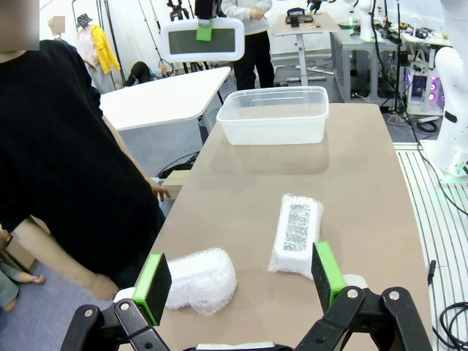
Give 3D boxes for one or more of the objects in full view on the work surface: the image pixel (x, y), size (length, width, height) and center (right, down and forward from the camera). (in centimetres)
1. bubble wrapped package: [300, 217]; [15.4, 8.2, 5.7]; [12.5, 12.1, 50.0] cm

